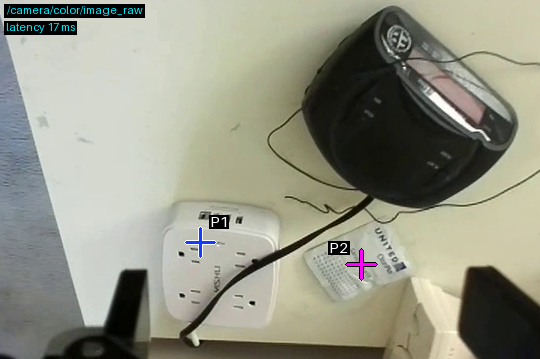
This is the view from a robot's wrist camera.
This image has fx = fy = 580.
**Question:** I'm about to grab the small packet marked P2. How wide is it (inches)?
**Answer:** approx. 3.1 inches

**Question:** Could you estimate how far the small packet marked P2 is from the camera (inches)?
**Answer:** approx. 20.1 inches

